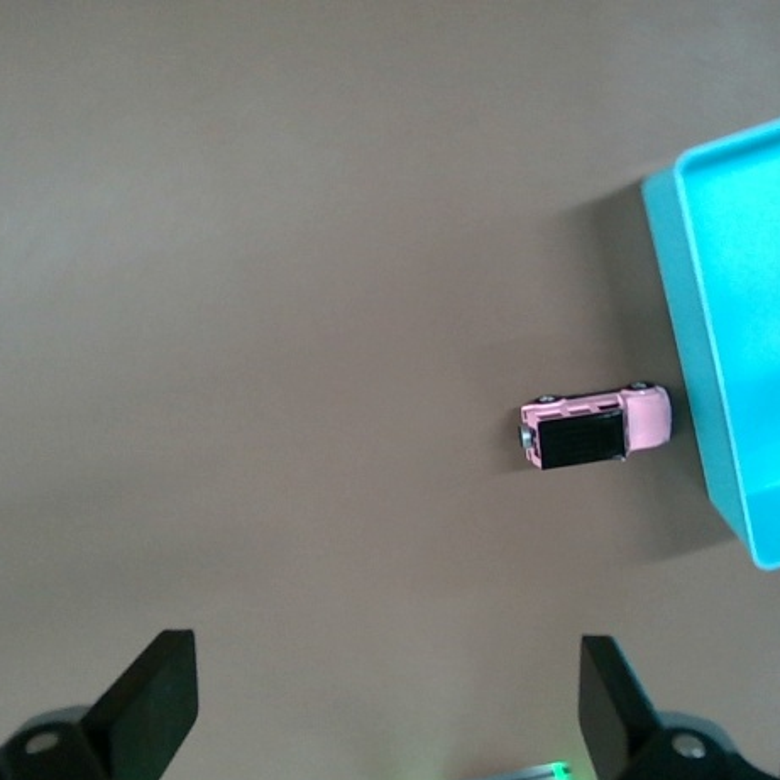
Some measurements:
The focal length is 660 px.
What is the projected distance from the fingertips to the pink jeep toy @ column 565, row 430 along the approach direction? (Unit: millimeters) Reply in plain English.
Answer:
The axial distance from the jaws to the pink jeep toy @ column 565, row 430 is 378 millimeters.
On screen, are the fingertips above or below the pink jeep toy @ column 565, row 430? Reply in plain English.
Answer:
The fingertips appear below the pink jeep toy @ column 565, row 430 in the shot.
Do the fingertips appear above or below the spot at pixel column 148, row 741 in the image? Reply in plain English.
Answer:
The fingertips appear above the spot at pixel column 148, row 741 in the image.
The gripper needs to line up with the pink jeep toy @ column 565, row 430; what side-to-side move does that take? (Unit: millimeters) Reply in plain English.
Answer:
Seen from the wrist camera, the pink jeep toy @ column 565, row 430 is offset from the fingertips by 120 millimeters to the right.
